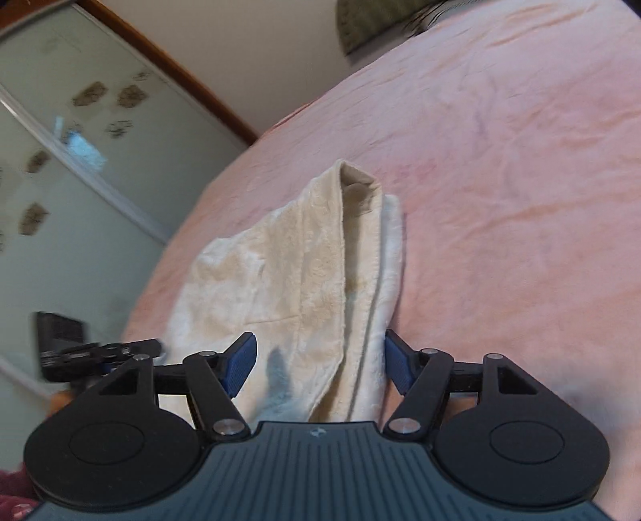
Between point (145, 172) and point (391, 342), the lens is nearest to point (391, 342).
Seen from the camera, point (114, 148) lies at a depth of 40.6 in.
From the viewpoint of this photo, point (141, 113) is 45.5 in away.
